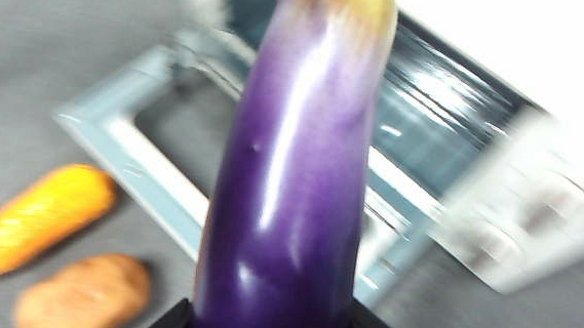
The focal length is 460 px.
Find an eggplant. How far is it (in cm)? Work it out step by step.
Pixel: (301, 161)
Endpoints: (217, 189), (362, 209)
Apparent span = √((362 - 217)² + (209 - 189)²) = 146 px
True span ≈ 3.2 cm
Depth = focal length · true span / apparent span = 460 · 3.2 / 146 = 10.1 cm
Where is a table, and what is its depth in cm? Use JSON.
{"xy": [20, 48], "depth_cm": 48.0}
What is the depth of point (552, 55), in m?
0.220
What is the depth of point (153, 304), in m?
0.378
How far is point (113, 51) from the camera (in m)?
0.486
